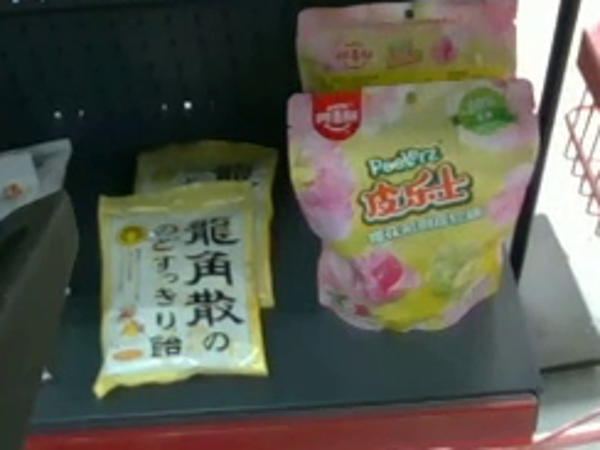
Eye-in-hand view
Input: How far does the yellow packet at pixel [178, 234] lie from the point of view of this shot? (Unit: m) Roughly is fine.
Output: 0.67
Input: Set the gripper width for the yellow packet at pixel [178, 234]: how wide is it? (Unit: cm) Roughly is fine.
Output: 12
